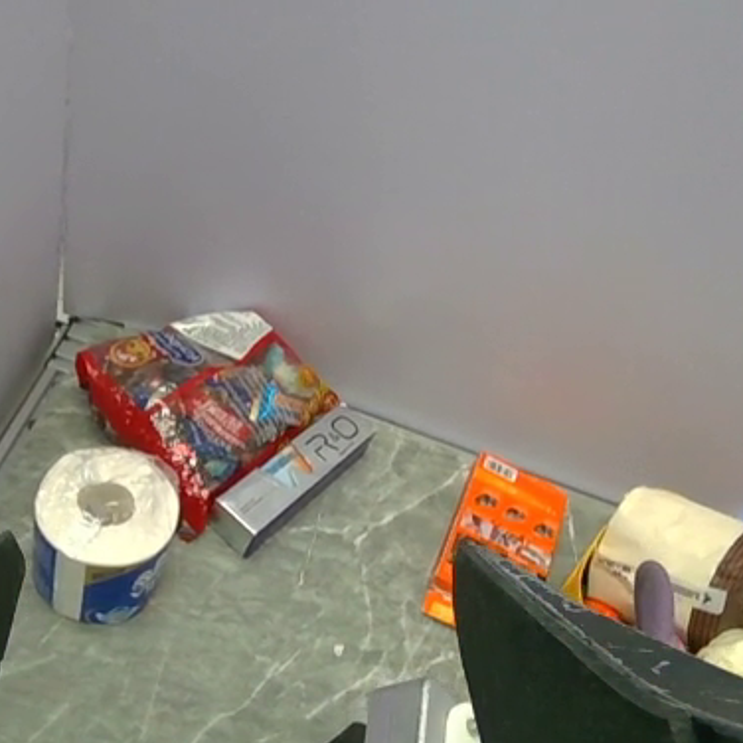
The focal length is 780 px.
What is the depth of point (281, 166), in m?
0.654
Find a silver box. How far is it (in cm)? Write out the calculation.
Position in the image: (297, 477)
Edge pixels: (276, 457), (313, 498)
Span in pixels = sqrt((313 - 276)**2 + (498 - 457)**2) = 55 px
Actual span ~ 5.2 cm
Distance = focal length * actual span / span in pixels = 780 * 5.2 / 55 = 73.7 cm
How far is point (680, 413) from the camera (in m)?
0.749
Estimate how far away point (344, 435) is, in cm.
75.6
